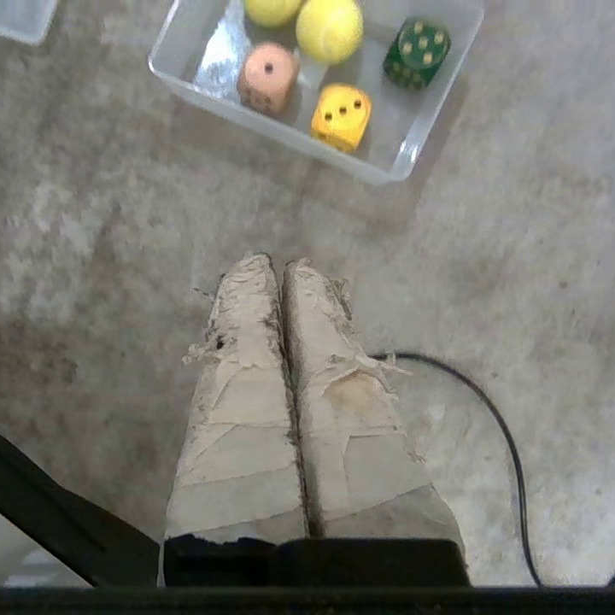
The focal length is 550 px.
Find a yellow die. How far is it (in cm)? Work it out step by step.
Location: (341, 118)
Edge pixels: (331, 145), (351, 86)
Size in pixels = sqrt((351 - 331)**2 + (145 - 86)**2) = 62 px
Actual size ~ 5.7 cm
Depth = focal length * actual size / size in pixels = 550 * 5.7 / 62 = 50.6 cm
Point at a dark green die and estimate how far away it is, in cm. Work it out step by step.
Location: (417, 52)
Edge pixels: (393, 42), (440, 65)
Size in pixels = sqrt((440 - 393)**2 + (65 - 42)**2) = 52 px
Actual size ~ 5.0 cm
Depth = focal length * actual size / size in pixels = 550 * 5.0 / 52 = 52.9 cm
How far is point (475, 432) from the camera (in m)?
0.564
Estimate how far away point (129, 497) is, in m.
0.587
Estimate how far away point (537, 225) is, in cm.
56.2
